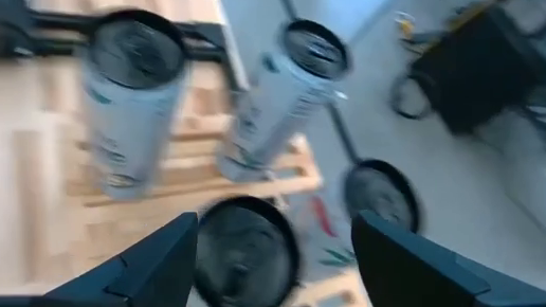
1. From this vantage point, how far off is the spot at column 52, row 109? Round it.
about 46 cm
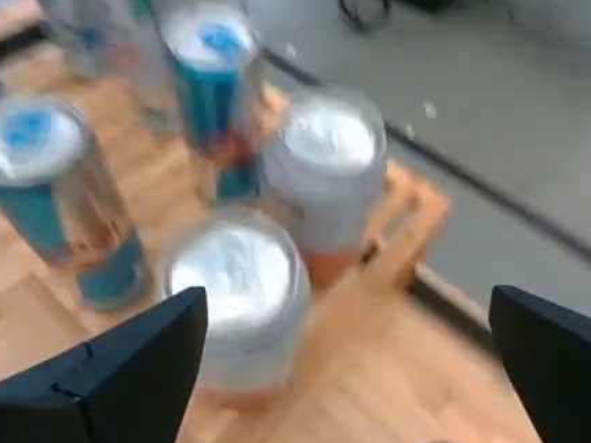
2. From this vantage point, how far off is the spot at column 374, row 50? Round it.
about 211 cm
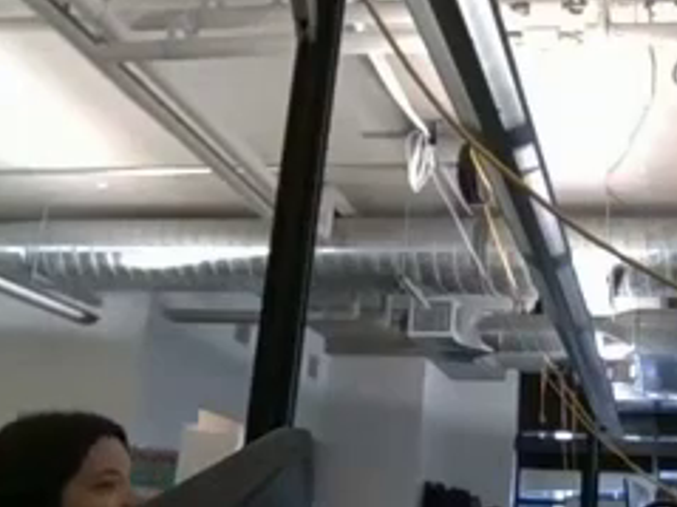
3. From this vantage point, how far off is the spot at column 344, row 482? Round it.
about 583 cm
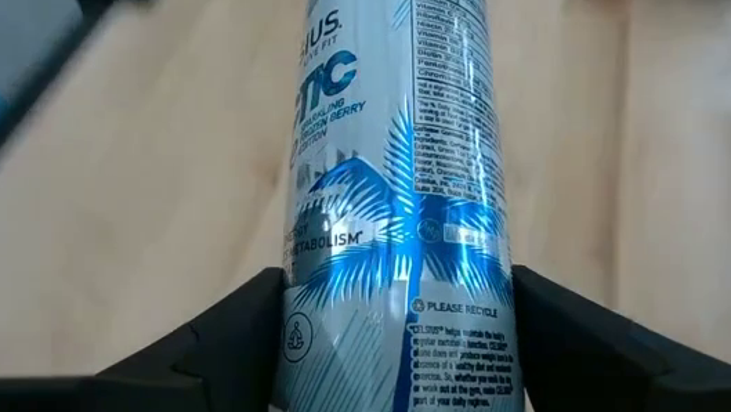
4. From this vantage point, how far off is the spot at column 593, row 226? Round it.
about 24 cm
